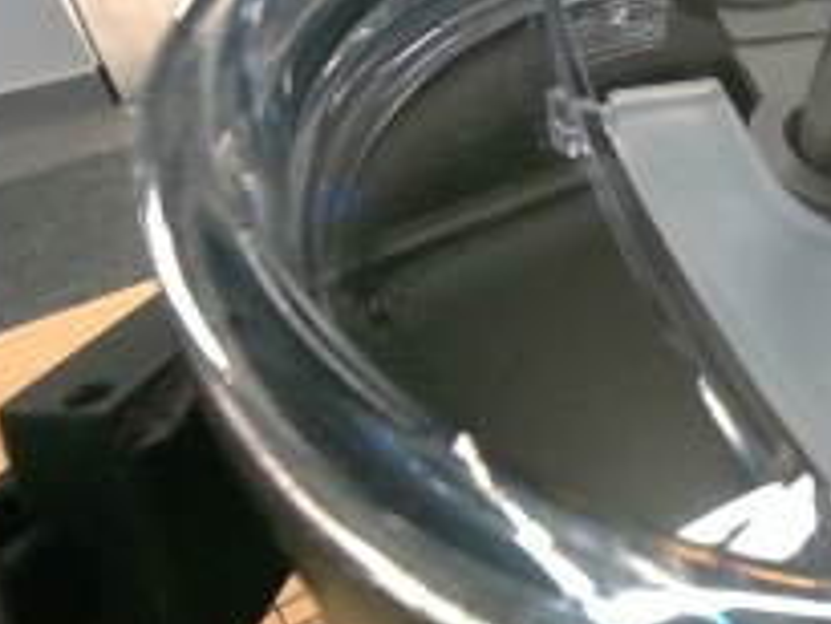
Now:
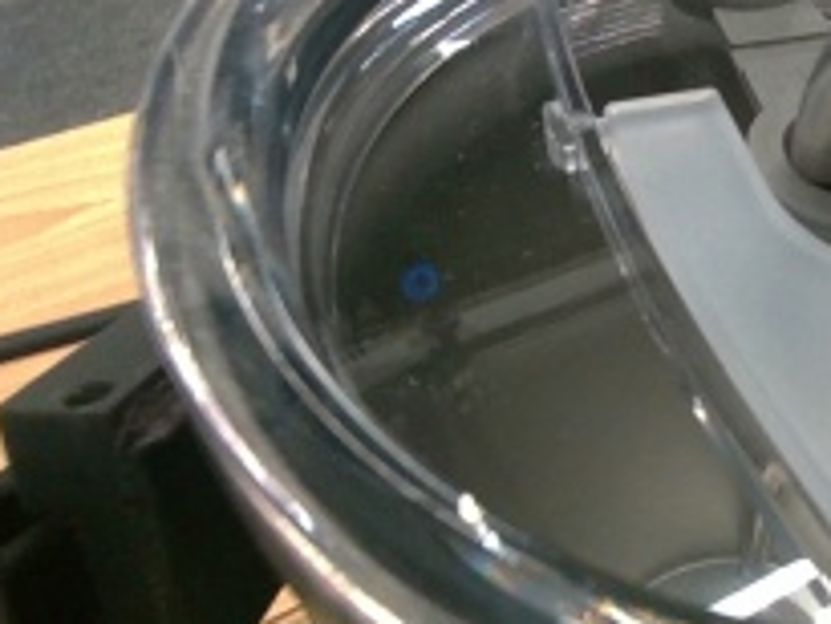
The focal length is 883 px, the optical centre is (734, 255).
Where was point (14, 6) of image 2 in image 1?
out of view
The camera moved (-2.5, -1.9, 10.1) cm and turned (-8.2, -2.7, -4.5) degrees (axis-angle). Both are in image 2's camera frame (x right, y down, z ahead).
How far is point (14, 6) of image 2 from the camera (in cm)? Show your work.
In image 1: out of view, so can't triangulate
Estimated depth ≈ 125.1 cm
